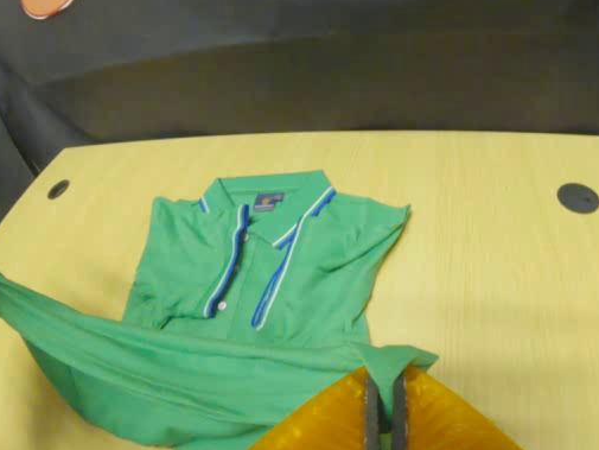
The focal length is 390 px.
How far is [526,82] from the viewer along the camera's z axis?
386 mm

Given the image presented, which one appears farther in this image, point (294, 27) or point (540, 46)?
point (294, 27)

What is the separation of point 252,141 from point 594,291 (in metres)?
0.518

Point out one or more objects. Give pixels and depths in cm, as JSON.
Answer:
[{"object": "shirt", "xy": [257, 273], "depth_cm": 39.0}]

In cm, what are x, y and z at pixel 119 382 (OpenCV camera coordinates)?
(-15.9, 14.6, 26.6)

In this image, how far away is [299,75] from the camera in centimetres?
48.1

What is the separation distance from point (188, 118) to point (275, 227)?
12.59 inches

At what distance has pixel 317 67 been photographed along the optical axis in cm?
46.2

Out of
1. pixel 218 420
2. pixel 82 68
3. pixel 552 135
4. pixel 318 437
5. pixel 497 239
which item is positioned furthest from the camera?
pixel 82 68

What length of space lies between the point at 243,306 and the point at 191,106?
1.297 feet

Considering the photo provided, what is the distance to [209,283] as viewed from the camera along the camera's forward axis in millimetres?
388

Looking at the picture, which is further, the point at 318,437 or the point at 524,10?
the point at 524,10

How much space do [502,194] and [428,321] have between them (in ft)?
0.661

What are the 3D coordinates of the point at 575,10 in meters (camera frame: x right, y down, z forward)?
(0.293, -0.279, 0.275)

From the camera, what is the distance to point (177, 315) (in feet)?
1.204

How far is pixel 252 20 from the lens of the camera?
42.8 cm

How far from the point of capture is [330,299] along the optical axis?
13.45 inches

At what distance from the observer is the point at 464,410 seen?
100 millimetres
